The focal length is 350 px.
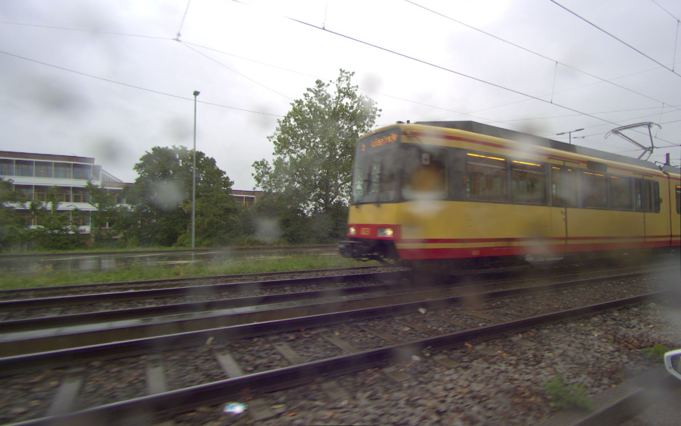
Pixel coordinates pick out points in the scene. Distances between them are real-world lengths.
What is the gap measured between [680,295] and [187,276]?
1039 centimetres

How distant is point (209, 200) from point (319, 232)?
8.67 metres

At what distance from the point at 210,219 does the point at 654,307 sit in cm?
2331

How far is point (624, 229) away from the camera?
1206cm

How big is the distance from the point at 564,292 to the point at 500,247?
1733 mm

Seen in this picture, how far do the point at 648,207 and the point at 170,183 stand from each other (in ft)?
111

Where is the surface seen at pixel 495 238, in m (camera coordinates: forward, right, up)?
(8.55, 3.73, -0.53)

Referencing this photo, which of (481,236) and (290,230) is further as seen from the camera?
(290,230)

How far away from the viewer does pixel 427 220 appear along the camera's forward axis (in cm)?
785

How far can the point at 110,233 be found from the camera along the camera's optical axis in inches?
1144

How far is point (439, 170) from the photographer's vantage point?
26.1 ft

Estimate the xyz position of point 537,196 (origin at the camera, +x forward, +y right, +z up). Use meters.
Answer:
(10.45, 5.83, 0.55)

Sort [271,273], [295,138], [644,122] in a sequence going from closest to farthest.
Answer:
[271,273]
[644,122]
[295,138]

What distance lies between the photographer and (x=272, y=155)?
27.4 metres

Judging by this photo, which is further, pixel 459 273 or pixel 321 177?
pixel 321 177

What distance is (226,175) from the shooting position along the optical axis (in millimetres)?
35916

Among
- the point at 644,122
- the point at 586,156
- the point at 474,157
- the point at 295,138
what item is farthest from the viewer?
the point at 295,138

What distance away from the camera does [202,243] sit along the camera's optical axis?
2353cm

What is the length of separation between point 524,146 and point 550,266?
3.88 metres

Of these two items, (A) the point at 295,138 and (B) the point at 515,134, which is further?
(A) the point at 295,138

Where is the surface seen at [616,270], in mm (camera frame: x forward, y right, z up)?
(10338, 8095, -1558)

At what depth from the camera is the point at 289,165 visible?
2643 centimetres

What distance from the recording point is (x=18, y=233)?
2445 centimetres
